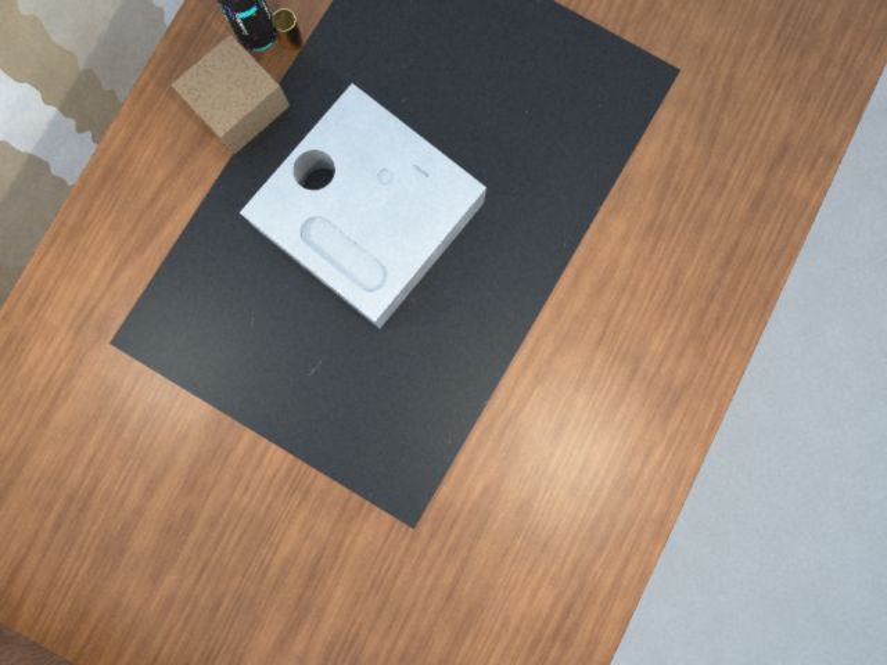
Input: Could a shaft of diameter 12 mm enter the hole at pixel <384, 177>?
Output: Yep.
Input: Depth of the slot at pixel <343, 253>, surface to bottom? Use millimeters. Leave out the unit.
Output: 11
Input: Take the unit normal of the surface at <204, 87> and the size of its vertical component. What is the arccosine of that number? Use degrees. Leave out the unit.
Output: 0
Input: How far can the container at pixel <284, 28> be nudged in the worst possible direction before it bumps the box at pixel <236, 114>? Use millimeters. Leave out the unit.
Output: 48
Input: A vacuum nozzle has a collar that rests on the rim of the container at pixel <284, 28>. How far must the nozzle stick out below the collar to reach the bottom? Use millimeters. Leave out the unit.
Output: 47
